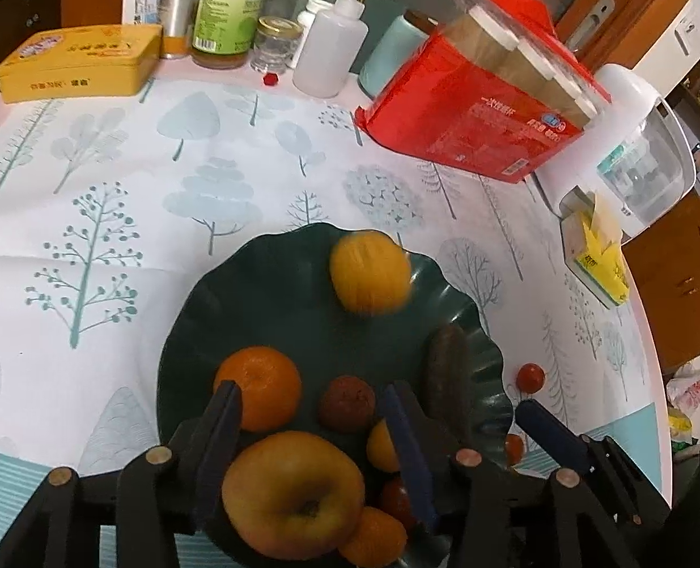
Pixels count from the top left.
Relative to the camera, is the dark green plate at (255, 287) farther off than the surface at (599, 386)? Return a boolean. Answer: false
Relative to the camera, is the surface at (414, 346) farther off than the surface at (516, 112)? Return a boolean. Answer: false
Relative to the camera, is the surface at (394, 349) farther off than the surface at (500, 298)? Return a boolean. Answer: false
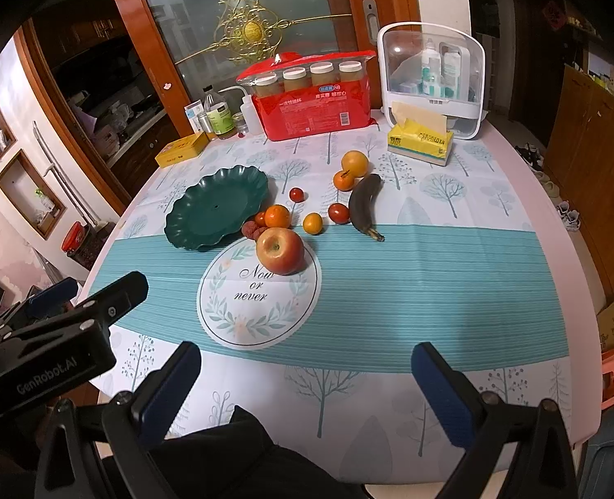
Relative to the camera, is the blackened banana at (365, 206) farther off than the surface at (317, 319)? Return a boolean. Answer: true
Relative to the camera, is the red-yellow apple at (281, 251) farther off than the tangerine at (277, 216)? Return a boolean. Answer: false
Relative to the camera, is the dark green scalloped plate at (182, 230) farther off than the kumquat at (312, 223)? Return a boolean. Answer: true
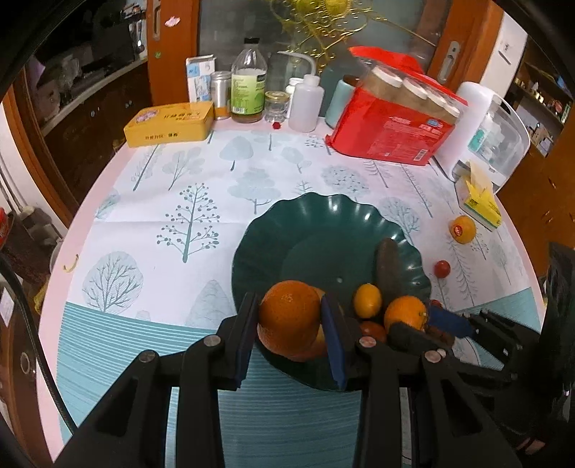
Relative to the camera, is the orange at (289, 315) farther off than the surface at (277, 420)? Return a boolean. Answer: false
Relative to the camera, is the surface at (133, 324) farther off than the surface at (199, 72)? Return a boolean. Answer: false
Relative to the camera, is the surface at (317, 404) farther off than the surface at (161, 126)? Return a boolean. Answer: false
